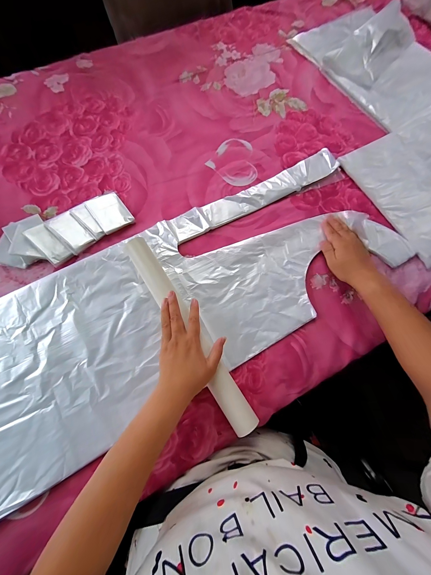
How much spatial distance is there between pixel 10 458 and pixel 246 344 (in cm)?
39.4

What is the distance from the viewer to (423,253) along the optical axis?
0.44 metres

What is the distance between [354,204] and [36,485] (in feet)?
2.44

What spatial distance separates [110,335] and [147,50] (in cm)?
72.8

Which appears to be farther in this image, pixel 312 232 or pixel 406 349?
pixel 312 232

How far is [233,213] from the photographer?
0.46m

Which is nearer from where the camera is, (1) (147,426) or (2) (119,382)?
(1) (147,426)

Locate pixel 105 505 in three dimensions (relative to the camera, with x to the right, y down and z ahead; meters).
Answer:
(-0.114, 0.225, 0.229)

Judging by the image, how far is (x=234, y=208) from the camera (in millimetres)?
462

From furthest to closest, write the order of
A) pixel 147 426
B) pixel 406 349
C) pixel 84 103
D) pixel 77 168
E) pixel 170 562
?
pixel 84 103
pixel 77 168
pixel 406 349
pixel 147 426
pixel 170 562

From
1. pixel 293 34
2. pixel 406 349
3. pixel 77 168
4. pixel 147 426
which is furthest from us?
pixel 293 34

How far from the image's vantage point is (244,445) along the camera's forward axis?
372 mm

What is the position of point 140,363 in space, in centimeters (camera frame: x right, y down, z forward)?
(-12.6, 12.8, 37.4)

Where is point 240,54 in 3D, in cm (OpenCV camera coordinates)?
(6.8, -62.8, 59.9)

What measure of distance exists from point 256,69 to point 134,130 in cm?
37.1

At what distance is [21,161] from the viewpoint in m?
0.47

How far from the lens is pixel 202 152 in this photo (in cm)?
50.7

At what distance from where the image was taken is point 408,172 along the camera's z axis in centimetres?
49.6

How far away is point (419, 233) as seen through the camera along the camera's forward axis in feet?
1.53

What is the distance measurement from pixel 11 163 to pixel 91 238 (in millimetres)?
255

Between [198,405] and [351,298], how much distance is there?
34.0 centimetres

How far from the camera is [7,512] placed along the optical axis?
1.002 ft
